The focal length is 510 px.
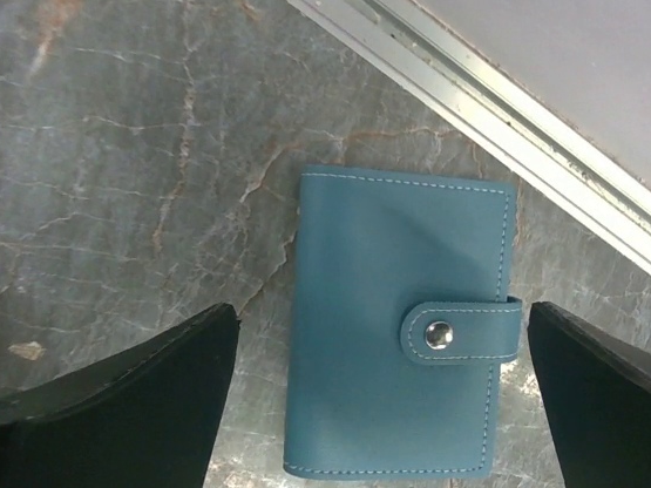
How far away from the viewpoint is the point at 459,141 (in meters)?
0.19

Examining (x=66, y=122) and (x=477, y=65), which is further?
(x=477, y=65)

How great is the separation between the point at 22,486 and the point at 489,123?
0.20m

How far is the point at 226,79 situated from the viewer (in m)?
0.18

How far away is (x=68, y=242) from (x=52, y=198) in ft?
0.05

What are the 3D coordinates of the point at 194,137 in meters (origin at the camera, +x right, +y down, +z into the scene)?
(-0.045, -0.037, 0.183)

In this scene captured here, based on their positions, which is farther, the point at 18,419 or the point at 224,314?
the point at 224,314

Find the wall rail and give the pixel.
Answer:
(596, 207)

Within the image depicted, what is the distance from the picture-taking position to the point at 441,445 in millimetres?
170

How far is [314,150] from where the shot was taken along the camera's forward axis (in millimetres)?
185

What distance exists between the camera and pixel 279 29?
0.600 ft

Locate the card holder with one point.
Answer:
[397, 324]

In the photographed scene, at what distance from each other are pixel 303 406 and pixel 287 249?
0.06 meters

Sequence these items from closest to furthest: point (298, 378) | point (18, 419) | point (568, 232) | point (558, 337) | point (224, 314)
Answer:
point (18, 419) → point (558, 337) → point (224, 314) → point (298, 378) → point (568, 232)

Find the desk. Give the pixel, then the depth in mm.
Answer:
(68, 148), 182 mm

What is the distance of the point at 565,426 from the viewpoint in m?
0.11

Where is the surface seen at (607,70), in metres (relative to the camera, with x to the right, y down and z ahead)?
(0.103, -0.064, 0.176)

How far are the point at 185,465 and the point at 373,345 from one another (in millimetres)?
72

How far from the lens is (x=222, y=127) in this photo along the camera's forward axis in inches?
7.21

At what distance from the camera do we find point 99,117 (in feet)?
0.59
